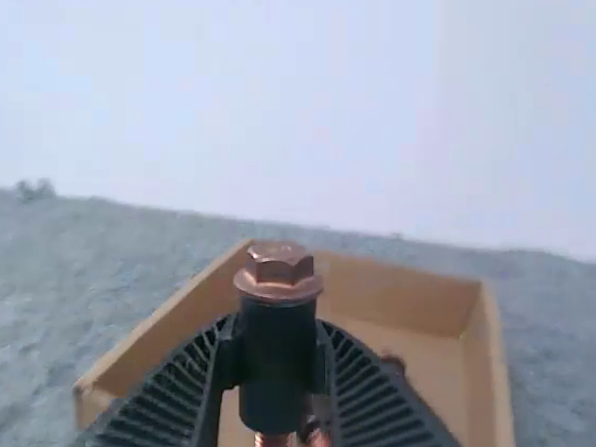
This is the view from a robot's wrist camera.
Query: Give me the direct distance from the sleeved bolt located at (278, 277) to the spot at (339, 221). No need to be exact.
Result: Approximately 350 mm
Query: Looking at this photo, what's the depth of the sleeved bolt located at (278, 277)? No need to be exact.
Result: Approximately 104 mm
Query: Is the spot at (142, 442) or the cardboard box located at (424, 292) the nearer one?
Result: The spot at (142, 442)
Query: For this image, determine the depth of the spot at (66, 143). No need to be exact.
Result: Approximately 484 mm
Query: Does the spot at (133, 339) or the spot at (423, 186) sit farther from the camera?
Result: The spot at (423, 186)
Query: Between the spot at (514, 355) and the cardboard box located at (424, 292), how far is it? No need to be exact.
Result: Approximately 63 mm
